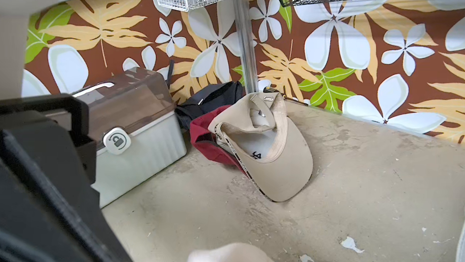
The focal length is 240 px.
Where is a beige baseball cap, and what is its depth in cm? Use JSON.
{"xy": [255, 131], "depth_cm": 50.6}
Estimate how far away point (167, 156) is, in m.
0.64
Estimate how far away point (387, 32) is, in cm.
53.0
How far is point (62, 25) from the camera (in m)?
0.56
